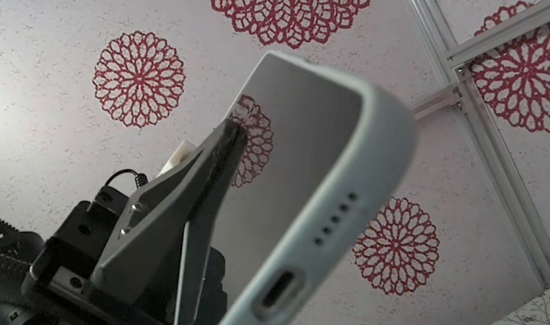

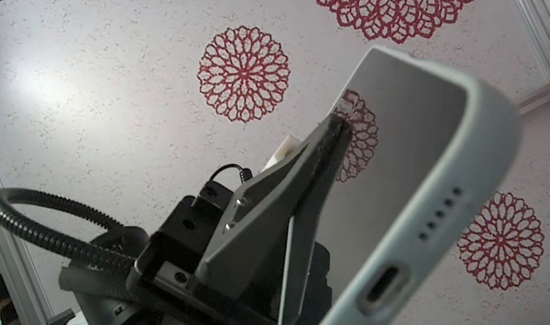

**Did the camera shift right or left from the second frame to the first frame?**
Right

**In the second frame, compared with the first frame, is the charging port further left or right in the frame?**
Right

